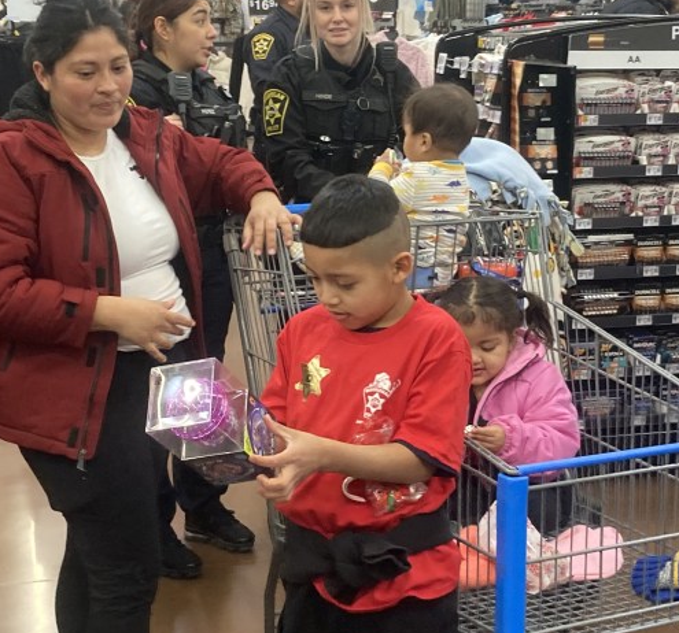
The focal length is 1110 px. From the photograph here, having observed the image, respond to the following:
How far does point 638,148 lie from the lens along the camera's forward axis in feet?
15.4

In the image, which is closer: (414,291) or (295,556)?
(295,556)

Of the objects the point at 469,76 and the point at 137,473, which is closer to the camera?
the point at 137,473

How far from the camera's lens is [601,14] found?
5.56 m

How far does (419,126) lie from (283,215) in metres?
0.60

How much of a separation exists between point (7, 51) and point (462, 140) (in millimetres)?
7272

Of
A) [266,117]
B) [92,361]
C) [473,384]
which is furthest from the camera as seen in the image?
[266,117]

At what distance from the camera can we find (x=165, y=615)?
3.36 m

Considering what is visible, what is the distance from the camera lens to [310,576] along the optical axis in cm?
182

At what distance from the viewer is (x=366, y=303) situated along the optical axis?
1747mm

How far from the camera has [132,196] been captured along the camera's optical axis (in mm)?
2201

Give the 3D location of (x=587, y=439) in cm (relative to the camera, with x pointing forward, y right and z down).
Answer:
(283, 64, 31)

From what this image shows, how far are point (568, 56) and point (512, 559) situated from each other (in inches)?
122

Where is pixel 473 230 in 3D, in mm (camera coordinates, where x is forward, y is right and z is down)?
(2789, 338, -216)

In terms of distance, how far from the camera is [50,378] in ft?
6.87

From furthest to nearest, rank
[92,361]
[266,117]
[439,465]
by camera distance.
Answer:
1. [266,117]
2. [92,361]
3. [439,465]

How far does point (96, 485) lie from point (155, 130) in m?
0.75

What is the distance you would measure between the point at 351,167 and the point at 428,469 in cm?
217

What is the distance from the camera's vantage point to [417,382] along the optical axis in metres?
1.77

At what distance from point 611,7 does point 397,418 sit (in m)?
5.12

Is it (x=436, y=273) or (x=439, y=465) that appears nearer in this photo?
(x=439, y=465)

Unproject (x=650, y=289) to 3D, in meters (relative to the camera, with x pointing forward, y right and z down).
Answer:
(4.76, 1.34, -0.12)

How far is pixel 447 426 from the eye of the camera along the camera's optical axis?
5.78 ft
